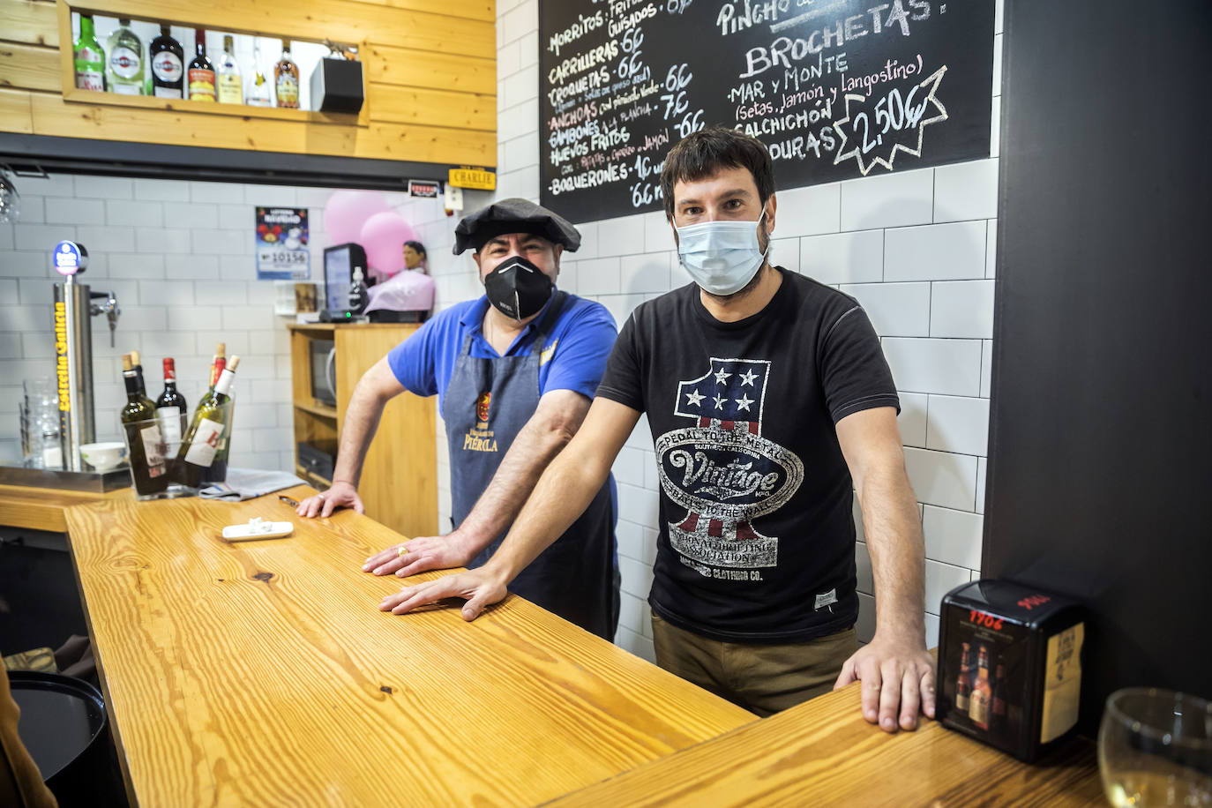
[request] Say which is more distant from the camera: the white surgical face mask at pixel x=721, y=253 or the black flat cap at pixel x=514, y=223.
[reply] the black flat cap
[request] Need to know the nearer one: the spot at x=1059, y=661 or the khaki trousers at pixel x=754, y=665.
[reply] the spot at x=1059, y=661
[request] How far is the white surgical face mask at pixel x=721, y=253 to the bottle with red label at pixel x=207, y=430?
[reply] 1.23 m
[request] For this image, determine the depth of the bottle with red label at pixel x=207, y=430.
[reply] 2.19 m
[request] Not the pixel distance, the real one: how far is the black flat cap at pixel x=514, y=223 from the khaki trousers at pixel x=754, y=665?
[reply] 1.04 m
